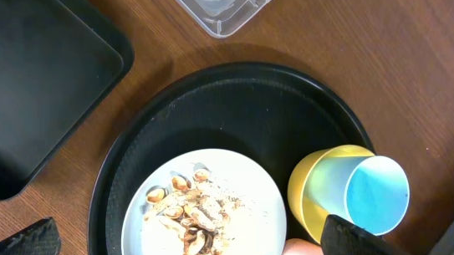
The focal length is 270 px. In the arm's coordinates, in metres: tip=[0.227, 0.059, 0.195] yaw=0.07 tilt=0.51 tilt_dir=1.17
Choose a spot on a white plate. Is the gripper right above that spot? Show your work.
White plate: at (239, 175)
Where the gripper would land: (145, 164)
Gap right in the picture: about 0.106 m
Gap up in the picture: about -0.015 m
Picture right, in the arm's axes = (cos(yaw), sin(yaw)) = (cos(0.07), sin(0.07)) = (0.998, 0.070)
Picture up, in the arm's axes = (-sin(yaw), cos(yaw)) = (-0.070, 0.998)
Move = gap right * picture right + gap up * picture up = 0.106 * (0.998, 0.070) + (-0.015) * (-0.070, 0.998) = (0.107, -0.008) m
Target = tip + move = (0.227, 0.059) + (0.107, -0.008) = (0.334, 0.051) m
Length of the move = sqrt(0.107^2 + (-0.008)^2) = 0.107 m
Lined up (within 0.02 m)? 0.107 >= 0.02, so no
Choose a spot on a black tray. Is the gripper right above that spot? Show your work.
Black tray: at (29, 56)
Where the gripper would land: (145, 164)
Gap right in the picture: about -0.114 m
Gap up in the picture: about 0.108 m
Picture right, in the arm's axes = (cos(yaw), sin(yaw)) = (cos(0.07), sin(0.07)) = (0.998, 0.070)
Picture up, in the arm's axes = (-sin(yaw), cos(yaw)) = (-0.070, 0.998)
Move = gap right * picture right + gap up * picture up = -0.114 * (0.998, 0.070) + 0.108 * (-0.070, 0.998) = (-0.121, 0.100) m
Target = tip + move = (0.227, 0.059) + (-0.121, 0.100) = (0.106, 0.159) m
Length of the move = sqrt((-0.121)^2 + 0.100^2) = 0.157 m
Lined up (within 0.02 m)? 0.157 >= 0.02, so no
